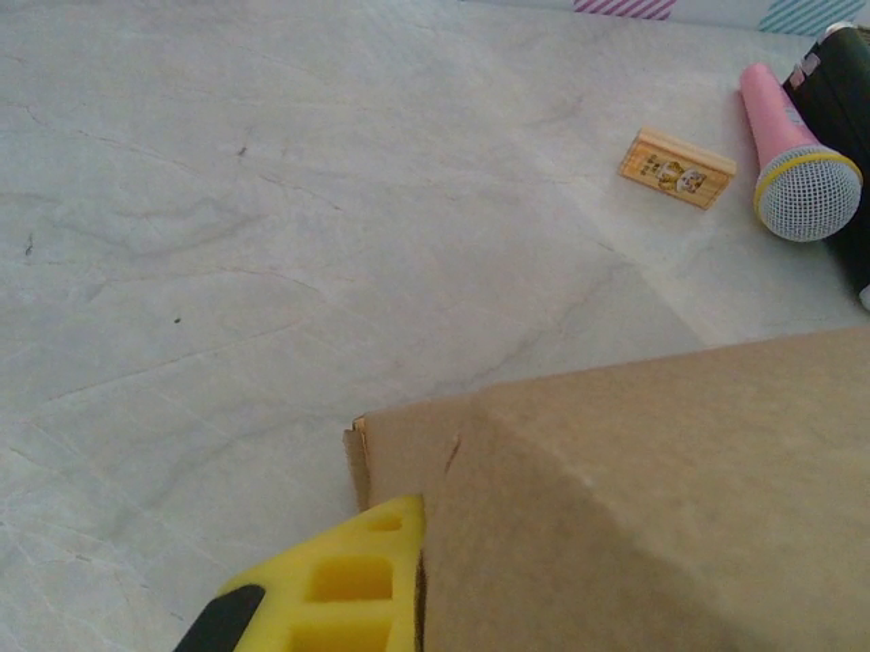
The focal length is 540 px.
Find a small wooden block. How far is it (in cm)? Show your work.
Position in the image: (679, 166)
Endpoints: (628, 149), (725, 188)
Apparent size = √((725 − 628)² + (188 − 149)²) = 105 px
Physical size ≈ 6.1 cm
Distance from the camera = focal length × physical size ÷ apparent size = 540 × 6.1 ÷ 105 = 31.4 cm
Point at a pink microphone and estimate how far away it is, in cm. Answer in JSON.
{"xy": [795, 151], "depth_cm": 30.2}
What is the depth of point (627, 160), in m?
0.326
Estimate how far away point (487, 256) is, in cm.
28.3
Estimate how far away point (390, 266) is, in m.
0.270
